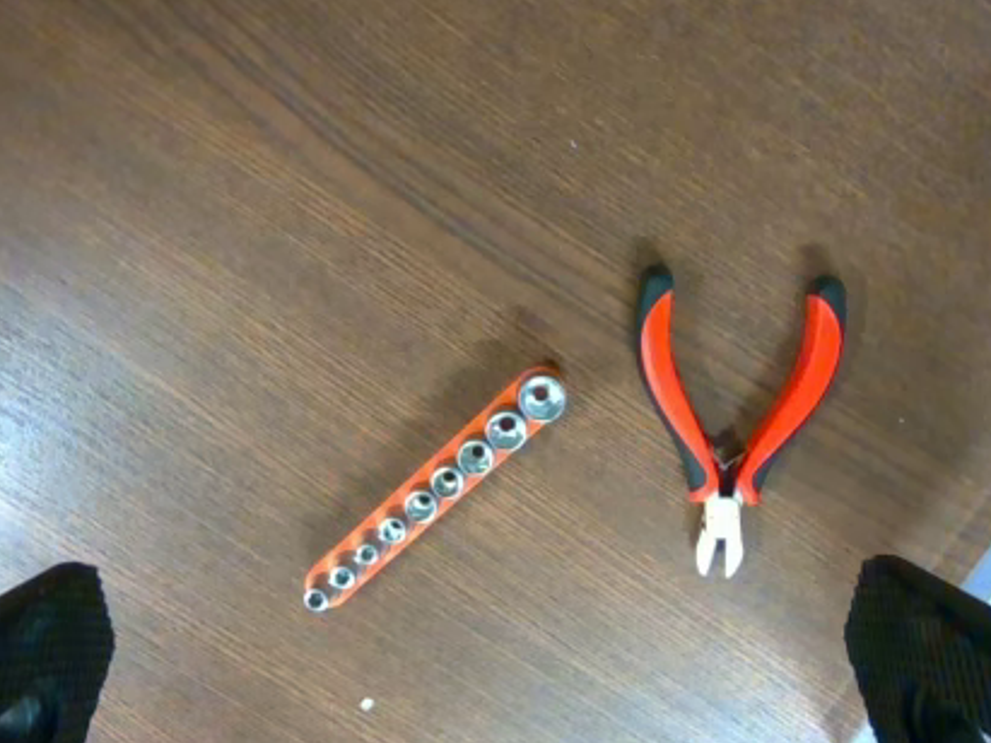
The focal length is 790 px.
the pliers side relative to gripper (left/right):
right
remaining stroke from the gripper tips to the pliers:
15.1 cm
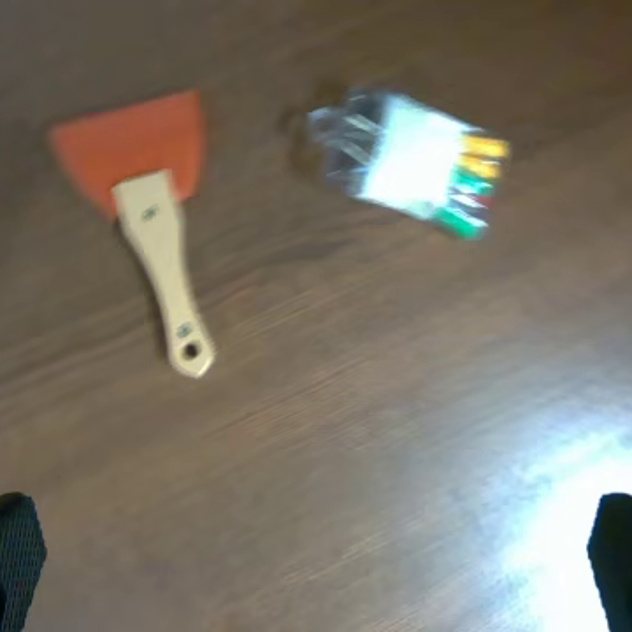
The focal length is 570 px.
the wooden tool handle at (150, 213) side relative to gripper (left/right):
left
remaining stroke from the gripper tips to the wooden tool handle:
27.7 cm
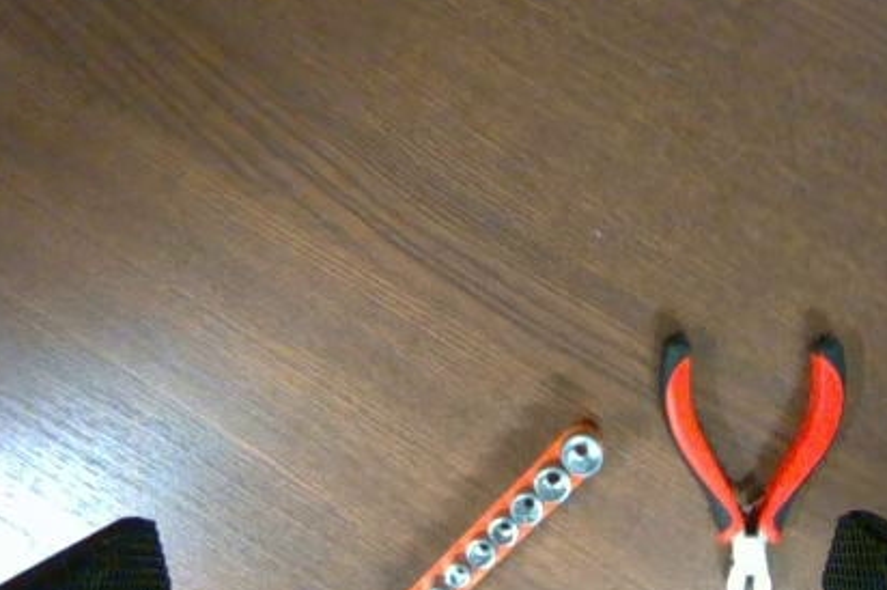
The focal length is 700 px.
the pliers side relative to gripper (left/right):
right
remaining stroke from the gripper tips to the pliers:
13.6 cm
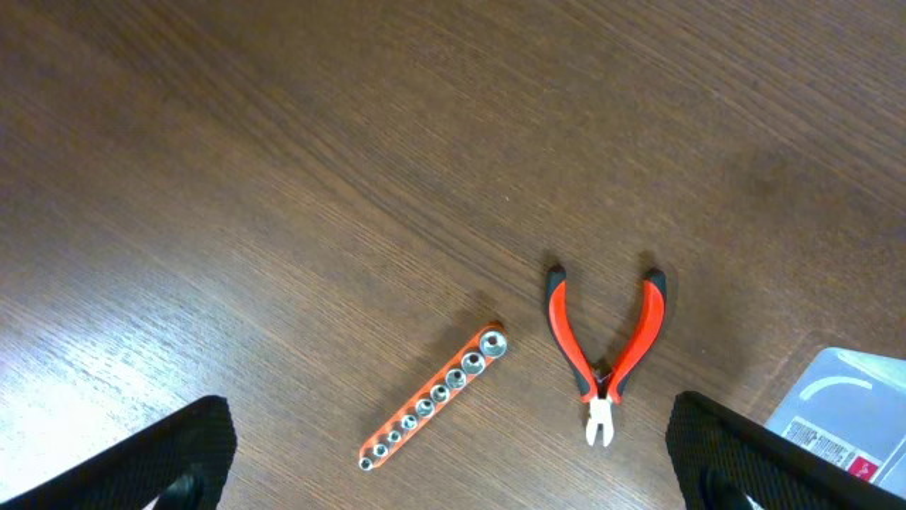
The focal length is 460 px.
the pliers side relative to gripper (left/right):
right
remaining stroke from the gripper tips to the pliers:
14.2 cm
